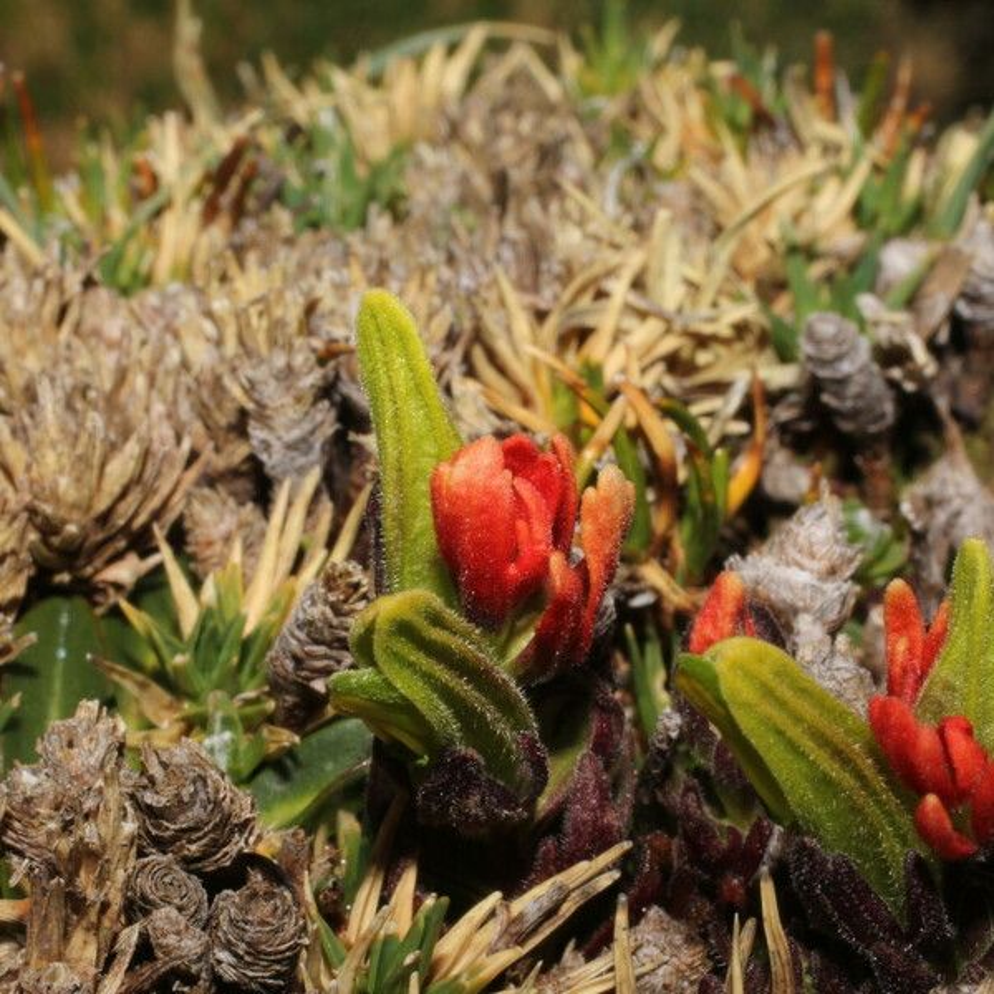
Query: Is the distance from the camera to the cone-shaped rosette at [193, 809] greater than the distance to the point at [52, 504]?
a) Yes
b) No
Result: b)
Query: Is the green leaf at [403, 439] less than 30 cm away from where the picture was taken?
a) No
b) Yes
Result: b)
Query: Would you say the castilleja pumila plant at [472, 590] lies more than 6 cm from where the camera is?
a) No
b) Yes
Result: b)
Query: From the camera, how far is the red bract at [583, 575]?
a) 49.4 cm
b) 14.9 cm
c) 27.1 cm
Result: b)
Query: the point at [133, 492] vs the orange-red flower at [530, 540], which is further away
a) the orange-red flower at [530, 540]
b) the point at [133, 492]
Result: b)
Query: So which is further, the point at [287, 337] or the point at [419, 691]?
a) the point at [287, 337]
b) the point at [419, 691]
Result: a)
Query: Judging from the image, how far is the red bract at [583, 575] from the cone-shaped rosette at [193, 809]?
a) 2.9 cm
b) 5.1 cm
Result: a)
